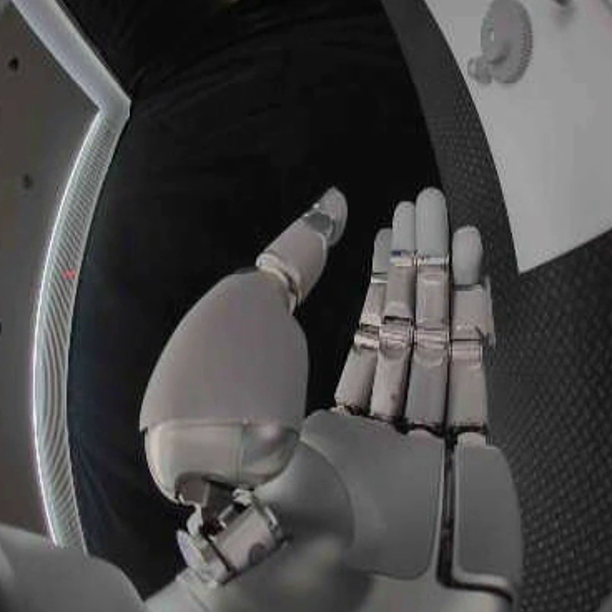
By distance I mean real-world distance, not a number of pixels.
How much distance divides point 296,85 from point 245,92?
268mm

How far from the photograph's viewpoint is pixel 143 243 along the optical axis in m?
0.879

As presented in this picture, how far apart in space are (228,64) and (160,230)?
0.807 meters

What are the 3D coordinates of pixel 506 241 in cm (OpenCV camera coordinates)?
(18.9, -4.5, 15.8)

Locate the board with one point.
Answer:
[604,167]

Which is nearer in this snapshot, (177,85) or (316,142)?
(316,142)

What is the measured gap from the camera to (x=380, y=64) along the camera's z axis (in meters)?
0.668

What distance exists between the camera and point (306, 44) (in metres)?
0.778

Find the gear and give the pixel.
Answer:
[506, 37]

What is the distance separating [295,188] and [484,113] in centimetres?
62.1

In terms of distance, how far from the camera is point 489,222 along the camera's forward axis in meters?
0.181

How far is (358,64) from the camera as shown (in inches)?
27.41

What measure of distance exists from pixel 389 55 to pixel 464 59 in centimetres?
81.5

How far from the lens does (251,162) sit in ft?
2.545

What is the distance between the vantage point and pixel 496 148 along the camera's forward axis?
14.1 cm

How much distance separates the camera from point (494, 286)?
185 millimetres

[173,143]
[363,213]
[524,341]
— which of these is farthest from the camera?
[173,143]

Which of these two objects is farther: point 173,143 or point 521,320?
point 173,143

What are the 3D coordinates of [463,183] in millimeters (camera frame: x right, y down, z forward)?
(195, -120, 222)
